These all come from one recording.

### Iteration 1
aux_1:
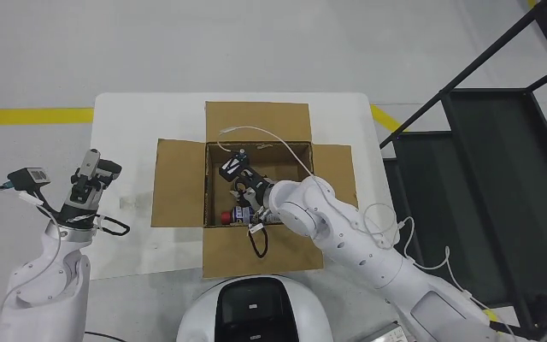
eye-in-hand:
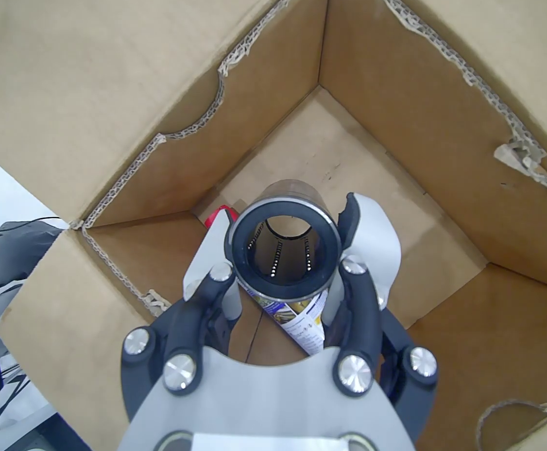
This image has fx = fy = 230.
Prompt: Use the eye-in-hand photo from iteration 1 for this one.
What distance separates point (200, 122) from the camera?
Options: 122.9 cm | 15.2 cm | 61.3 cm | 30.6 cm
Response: 15.2 cm

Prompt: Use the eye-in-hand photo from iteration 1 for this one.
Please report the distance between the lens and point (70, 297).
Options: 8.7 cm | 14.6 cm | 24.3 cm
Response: 14.6 cm


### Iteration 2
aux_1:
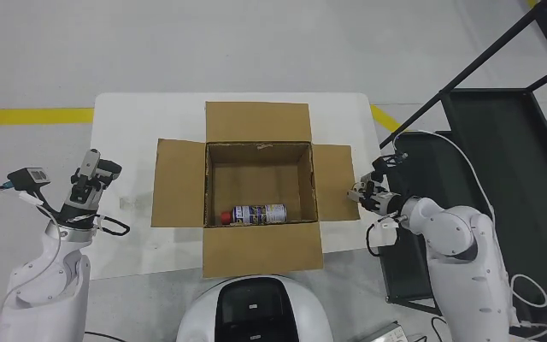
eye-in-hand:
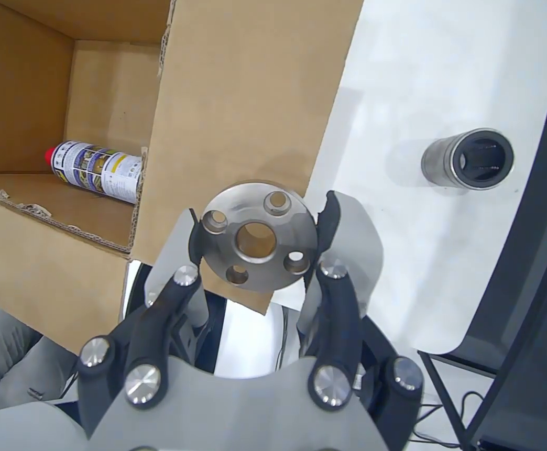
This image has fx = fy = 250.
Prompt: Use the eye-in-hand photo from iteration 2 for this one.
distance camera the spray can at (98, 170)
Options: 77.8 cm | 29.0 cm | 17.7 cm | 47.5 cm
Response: 29.0 cm

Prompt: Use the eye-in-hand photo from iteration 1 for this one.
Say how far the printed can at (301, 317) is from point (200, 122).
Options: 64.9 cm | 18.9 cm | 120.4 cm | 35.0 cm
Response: 18.9 cm

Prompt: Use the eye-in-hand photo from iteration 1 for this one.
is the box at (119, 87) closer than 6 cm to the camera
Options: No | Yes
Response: No

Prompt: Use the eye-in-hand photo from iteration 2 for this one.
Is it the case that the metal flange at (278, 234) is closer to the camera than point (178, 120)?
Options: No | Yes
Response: Yes

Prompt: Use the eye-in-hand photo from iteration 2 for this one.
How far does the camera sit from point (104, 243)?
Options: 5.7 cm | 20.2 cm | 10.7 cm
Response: 20.2 cm

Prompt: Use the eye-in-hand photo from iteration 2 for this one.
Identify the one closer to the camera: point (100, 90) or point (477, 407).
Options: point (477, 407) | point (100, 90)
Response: point (100, 90)

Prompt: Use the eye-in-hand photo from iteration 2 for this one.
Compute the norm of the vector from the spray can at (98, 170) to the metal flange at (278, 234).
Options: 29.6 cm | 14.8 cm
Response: 29.6 cm

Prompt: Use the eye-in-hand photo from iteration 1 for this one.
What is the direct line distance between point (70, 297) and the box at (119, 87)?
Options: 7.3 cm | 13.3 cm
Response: 13.3 cm

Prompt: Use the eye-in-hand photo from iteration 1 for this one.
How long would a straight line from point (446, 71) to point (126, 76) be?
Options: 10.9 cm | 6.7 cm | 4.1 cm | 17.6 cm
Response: 17.6 cm

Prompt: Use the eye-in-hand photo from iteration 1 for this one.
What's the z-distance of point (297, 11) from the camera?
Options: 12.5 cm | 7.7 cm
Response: 12.5 cm

